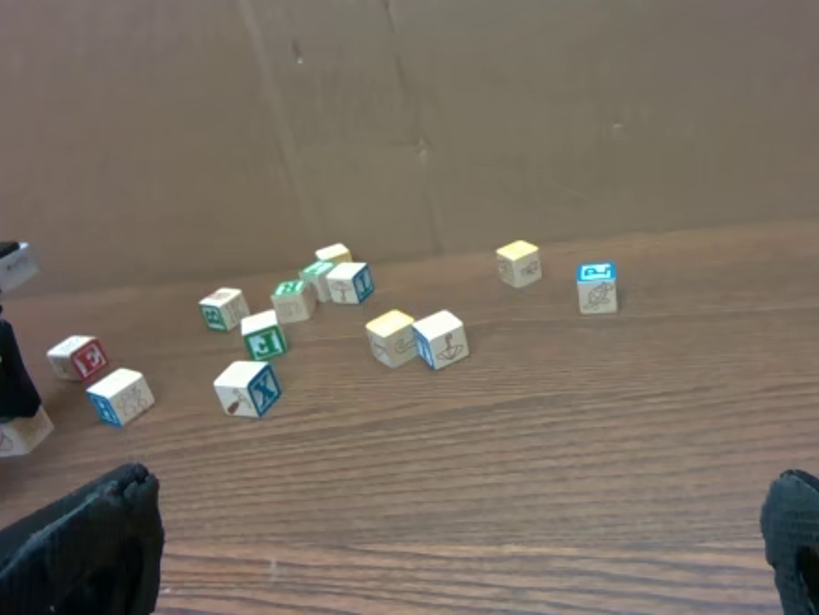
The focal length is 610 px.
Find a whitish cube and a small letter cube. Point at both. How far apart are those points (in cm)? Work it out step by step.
Whitish cube: pixel (120, 394), depth ≈ 45.8 cm
Small letter cube: pixel (596, 273), depth ≈ 48.3 cm
Gap in the image plane ≈ 37.9 cm
Depth gap = 48.3 - 45.8 = 2.5 cm
Total distance = sqrt(gap in the image plane^2 + depth gap^2) = sqrt(37.9^2 + 2.5^2) = 38.0 cm
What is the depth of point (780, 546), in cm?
9.1
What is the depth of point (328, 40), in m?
0.577
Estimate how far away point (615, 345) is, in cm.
44.5
